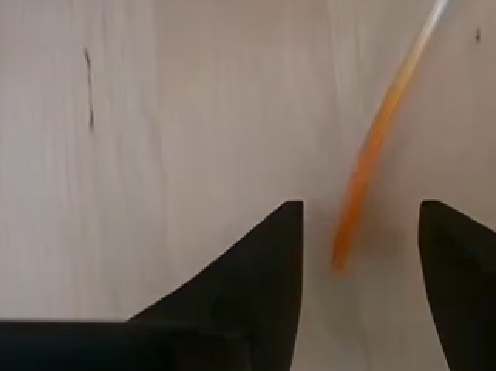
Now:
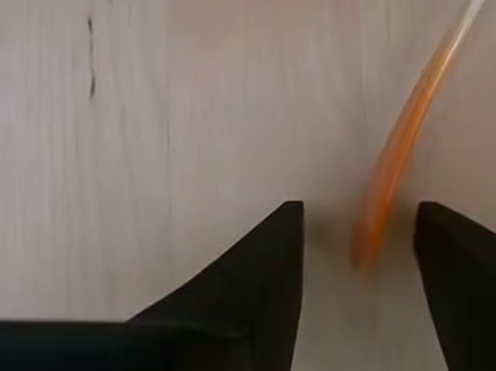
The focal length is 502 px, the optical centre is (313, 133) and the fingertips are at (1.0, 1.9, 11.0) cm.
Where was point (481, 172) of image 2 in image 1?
[448, 171]
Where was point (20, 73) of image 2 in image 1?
[26, 105]
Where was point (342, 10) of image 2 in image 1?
[314, 30]
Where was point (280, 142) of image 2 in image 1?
[262, 151]
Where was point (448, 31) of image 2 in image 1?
[412, 42]
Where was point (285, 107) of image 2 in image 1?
[265, 120]
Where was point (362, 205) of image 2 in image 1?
[342, 203]
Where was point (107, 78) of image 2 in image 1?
[104, 105]
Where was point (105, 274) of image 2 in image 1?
[108, 282]
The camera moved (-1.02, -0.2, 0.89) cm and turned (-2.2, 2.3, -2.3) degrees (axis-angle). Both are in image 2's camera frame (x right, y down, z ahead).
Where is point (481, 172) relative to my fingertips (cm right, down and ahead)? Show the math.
In image 1: (448, 171)
Lens distortion: small
Corrected for the turn = (448, 171) rotated by (2.2, -2.3, 2.3) degrees = (425, 156)
Parallax in x = 425 - 481 = -56 px
Pixels from centre = 425 - 313 = 112 px
Depth = (focal length * move right - pixels from centre * move ahead) / parallax = (502 * (-1.02) - 112 * 0.89) / (-56) = (-512.04 - 99.68) / (-56) = -611.72 / (-56) = 10.9 cm
Right of the camera = (x - centre x) * depth / focal length = (481 - 313) * 10.9 / 502 = 3.6 cm
Down from the camera = (y - centre y) * depth / focal length = (172 - 133) * 10.9 / 502 = 0.8 cm
From the fingertips = (right, down, depth) - fingertips = (3.6, 0.8, 10.9) - (1.0, 1.9, 11.0) = (2.6, -1.1, -0.1) cm
Is that point where the fingertips would close? maybe
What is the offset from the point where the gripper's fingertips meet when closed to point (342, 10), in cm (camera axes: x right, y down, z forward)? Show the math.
In image 1: (314, 30)
Lens distortion: small
Corrected for the turn = (314, 30) rotated by (2.2, -2.3, 2.3) degrees = (298, 9)
Parallax in x = 298 - 342 = -44 px
Pixels from centre = 298 - 313 = -15 px
Depth = (focal length * move right - pixels from centre * move ahead) / parallax = (502 * (-1.02) - (-15) * 0.89) / (-44) = (-512.04 - (-13.35)) / (-44) = -498.69 / (-44) = 11.3 cm
Right of the camera = (x - centre x) * depth / focal length = (342 - 313) * 11.3 / 502 = 0.7 cm
Down from the camera = (y - centre y) * depth / focal length = (10 - 133) * 11.3 / 502 = -2.8 cm
From the fingertips = (right, down, depth) - fingertips = (0.7, -2.8, 11.3) - (1.0, 1.9, 11.0) = (-0.3, -4.7, 0.3) cm
Is that point where the fingertips would close? no
